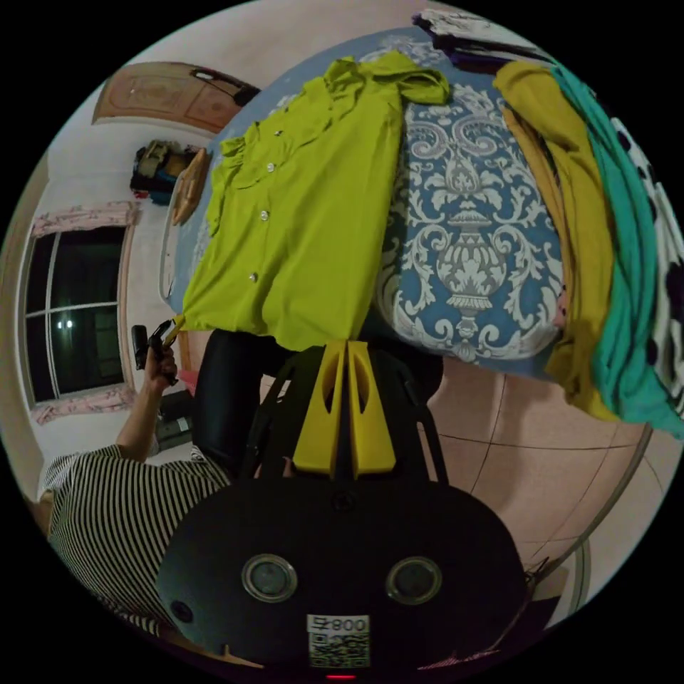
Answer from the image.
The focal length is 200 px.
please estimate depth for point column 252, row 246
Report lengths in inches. ~17.5 inches
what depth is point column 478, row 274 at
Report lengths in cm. ~19.7 centimetres
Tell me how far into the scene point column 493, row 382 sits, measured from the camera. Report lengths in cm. ~74.2 centimetres
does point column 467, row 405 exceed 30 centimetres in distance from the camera yes
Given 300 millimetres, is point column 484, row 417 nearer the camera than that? no
